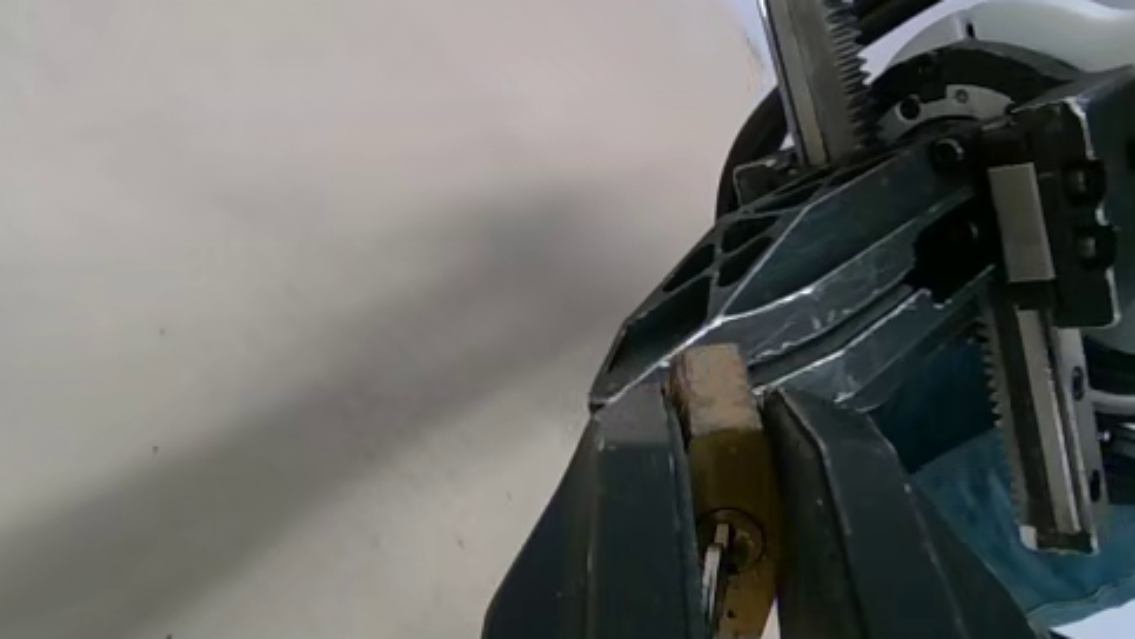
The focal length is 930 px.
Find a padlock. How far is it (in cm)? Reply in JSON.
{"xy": [727, 494], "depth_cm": 9.0}
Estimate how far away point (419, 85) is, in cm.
28.9
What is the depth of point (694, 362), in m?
0.104
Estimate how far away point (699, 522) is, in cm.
9.0
